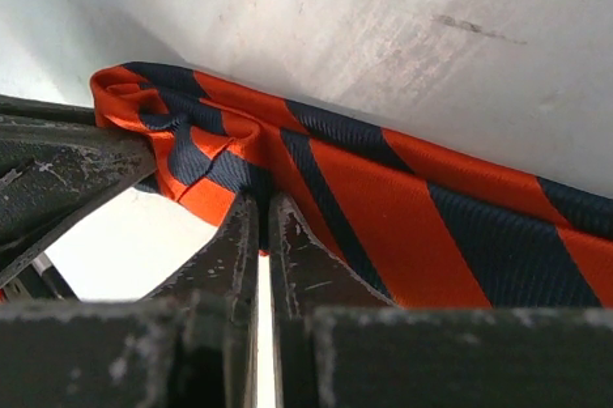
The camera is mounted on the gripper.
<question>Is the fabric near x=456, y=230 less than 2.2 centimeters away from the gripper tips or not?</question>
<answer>No.</answer>
